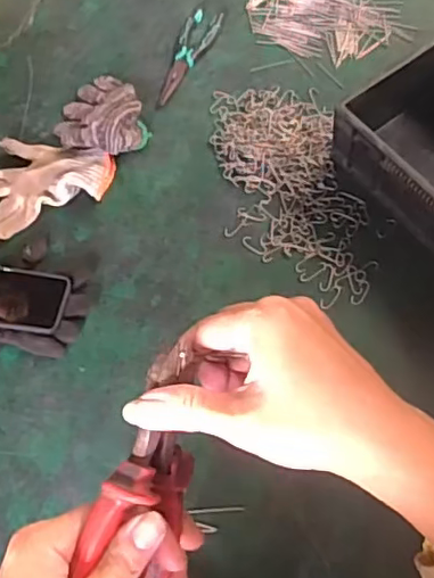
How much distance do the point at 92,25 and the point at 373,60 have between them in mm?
471

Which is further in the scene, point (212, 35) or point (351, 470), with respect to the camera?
point (212, 35)

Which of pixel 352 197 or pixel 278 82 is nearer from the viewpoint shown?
pixel 352 197

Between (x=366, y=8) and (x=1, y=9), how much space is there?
628mm

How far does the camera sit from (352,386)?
274mm

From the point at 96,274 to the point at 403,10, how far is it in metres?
0.681

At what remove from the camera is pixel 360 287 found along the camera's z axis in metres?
0.854

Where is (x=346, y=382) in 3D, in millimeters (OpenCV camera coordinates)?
(57, 41, 275)

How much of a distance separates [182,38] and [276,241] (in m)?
0.401

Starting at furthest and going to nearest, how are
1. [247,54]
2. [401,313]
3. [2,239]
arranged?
[247,54], [2,239], [401,313]

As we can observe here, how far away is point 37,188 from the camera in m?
0.928

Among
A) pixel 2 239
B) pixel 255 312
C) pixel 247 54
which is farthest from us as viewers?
pixel 247 54

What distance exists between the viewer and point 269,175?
3.050ft

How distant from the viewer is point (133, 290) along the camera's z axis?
2.880 ft

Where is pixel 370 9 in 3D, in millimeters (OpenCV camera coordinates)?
(261, -475, 1056)

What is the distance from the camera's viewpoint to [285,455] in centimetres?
27.9

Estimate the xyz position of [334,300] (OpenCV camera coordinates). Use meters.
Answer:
(0.159, 0.016, 0.854)

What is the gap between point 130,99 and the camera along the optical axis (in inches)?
37.95

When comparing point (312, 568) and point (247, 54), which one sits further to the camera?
point (247, 54)

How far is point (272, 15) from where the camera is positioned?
106.4 cm

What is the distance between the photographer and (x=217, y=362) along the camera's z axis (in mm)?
343

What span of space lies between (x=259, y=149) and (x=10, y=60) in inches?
17.89

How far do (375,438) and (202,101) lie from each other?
82.0 centimetres
